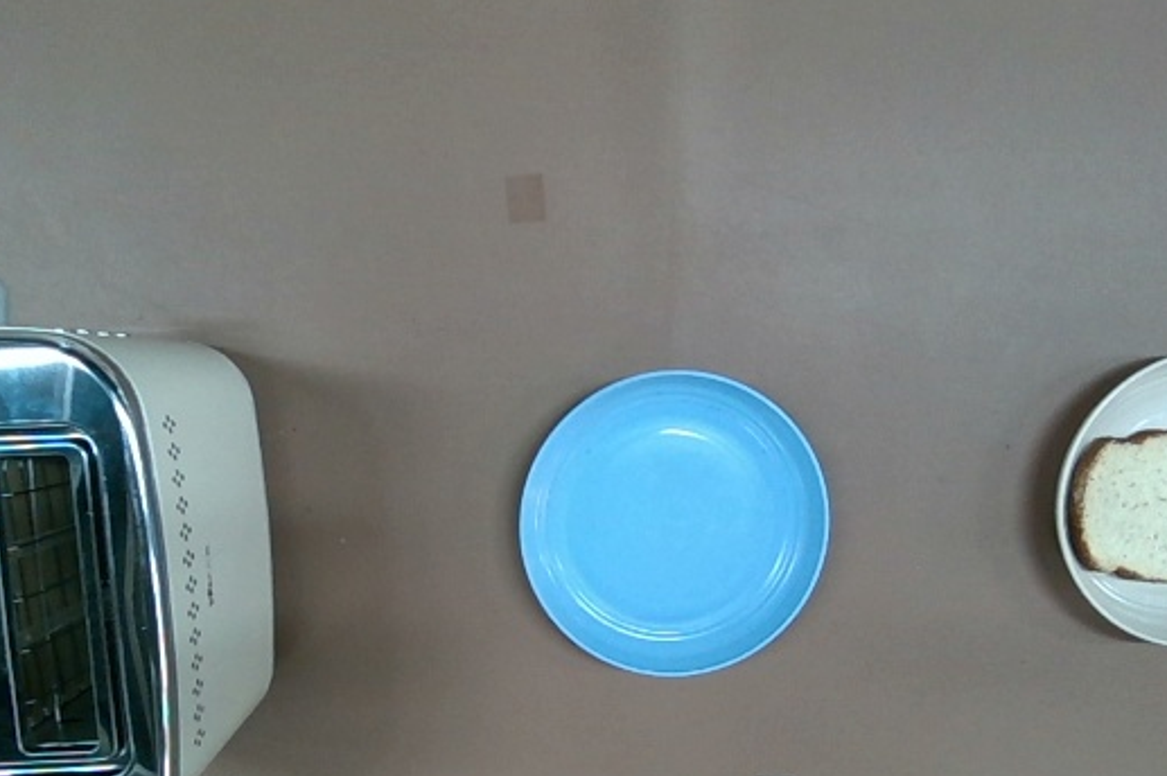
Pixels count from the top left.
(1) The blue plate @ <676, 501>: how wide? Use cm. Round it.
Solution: Approx. 20 cm
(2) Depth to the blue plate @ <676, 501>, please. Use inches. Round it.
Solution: Approx. 23 in
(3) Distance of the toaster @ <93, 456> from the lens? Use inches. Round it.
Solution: Approx. 15 in
